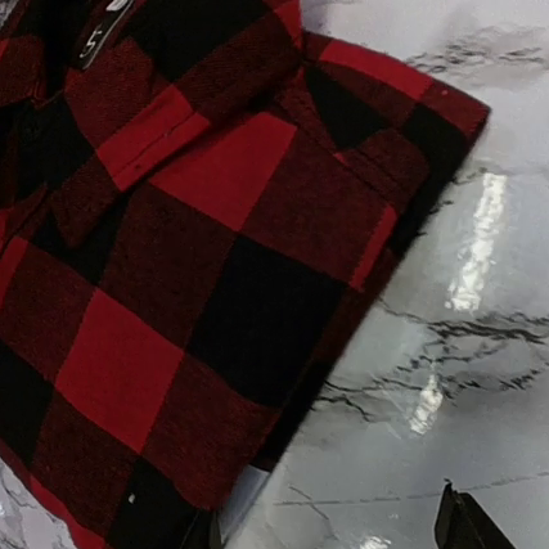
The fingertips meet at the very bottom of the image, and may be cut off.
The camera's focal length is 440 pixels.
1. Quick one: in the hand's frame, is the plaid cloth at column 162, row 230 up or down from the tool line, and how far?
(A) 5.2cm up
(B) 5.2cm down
(A)
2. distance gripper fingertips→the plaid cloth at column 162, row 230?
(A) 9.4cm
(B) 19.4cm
(A)
